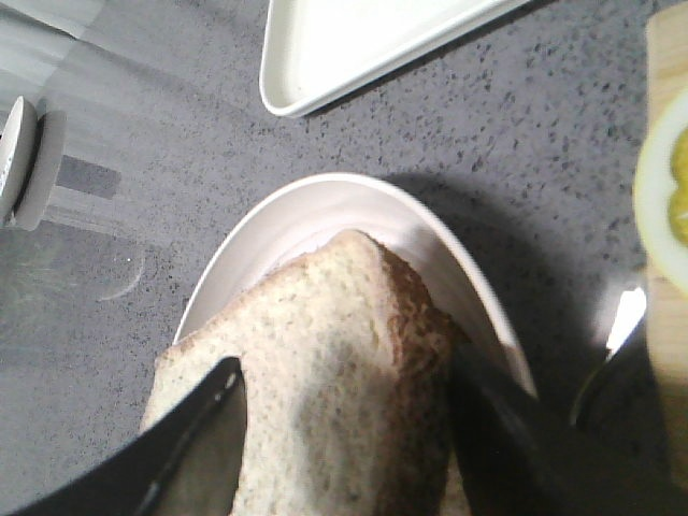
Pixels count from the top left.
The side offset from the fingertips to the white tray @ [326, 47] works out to 1 cm left.
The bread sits 13 cm from the camera.
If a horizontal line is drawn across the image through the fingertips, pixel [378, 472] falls below it.
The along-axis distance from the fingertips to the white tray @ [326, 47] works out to 18 cm.
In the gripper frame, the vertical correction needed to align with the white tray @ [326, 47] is 7 cm up.
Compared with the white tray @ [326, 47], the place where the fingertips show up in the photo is lower.
